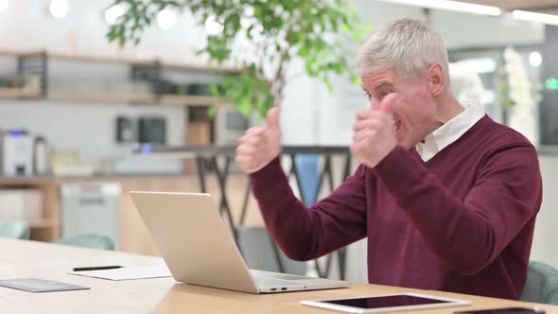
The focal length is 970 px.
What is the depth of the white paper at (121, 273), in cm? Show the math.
Opposite edges: (75, 274), (168, 269)
True span ≈ 21.6 cm
Span in the image = √((168 − 75)² + (274 − 269)²) = 93 px
Depth = focal length × true span ÷ span in the image = 970 × 21.6 ÷ 93 = 225.3 cm
